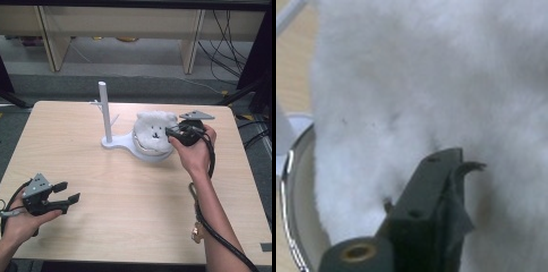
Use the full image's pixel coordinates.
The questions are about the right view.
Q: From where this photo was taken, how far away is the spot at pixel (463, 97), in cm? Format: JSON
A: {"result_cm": 11.3}
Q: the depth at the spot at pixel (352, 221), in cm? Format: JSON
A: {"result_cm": 15.7}
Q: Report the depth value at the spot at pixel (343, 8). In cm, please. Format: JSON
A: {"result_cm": 14.0}
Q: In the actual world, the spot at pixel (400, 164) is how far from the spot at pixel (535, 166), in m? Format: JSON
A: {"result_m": 0.048}
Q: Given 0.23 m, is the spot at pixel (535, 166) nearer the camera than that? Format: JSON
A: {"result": true}
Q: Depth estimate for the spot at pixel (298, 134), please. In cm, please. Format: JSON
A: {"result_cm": 30.9}
